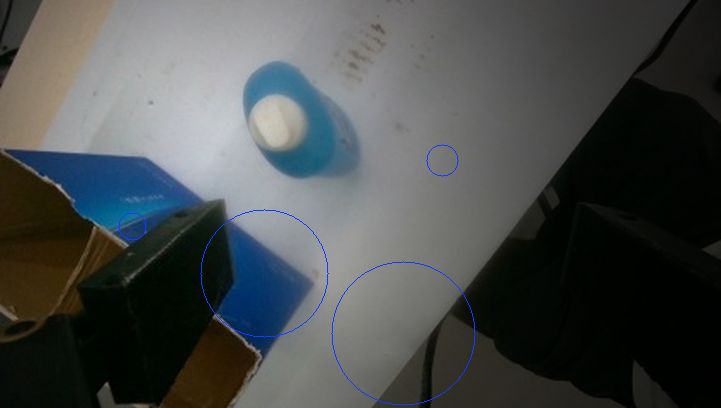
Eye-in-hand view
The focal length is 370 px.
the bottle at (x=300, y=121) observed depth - 215 millimeters.
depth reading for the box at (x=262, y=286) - 341 millimeters.
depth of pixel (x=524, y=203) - 387 millimeters.
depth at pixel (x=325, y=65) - 393 millimeters.
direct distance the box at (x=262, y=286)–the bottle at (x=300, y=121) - 185 millimeters.
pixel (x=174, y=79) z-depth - 414 millimeters.
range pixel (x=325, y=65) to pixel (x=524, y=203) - 257 millimeters.
